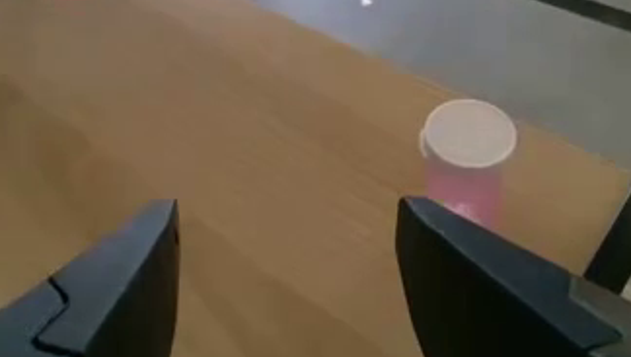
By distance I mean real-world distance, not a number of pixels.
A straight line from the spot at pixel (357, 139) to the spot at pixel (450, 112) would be 7.8 centimeters long.
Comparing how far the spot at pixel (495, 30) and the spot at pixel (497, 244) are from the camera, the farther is the spot at pixel (495, 30).
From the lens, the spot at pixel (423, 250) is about 9.9 centimeters away.
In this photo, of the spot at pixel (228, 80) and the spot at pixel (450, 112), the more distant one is the spot at pixel (228, 80).
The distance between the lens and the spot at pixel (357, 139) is 27.4 centimeters.
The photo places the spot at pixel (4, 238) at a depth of 25.4 centimeters.
